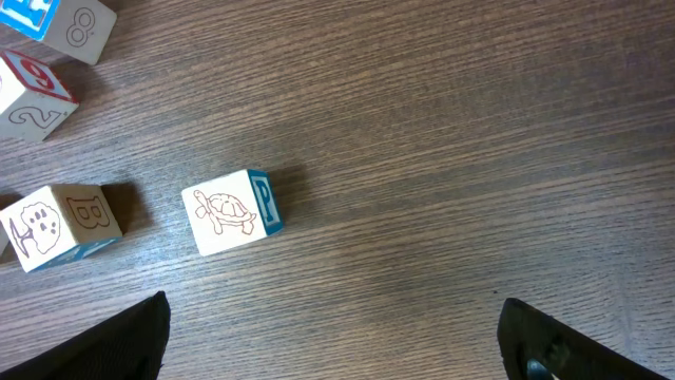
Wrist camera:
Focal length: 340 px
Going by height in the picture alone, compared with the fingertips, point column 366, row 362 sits lower.
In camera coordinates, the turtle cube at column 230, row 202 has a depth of 14.2cm.
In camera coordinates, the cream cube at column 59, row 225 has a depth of 14.9cm.
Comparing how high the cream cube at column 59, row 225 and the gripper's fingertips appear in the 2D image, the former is higher.
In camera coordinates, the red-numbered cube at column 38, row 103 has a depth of 16.2cm.
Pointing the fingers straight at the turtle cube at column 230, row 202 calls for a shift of 4.3cm left and 0.7cm up.
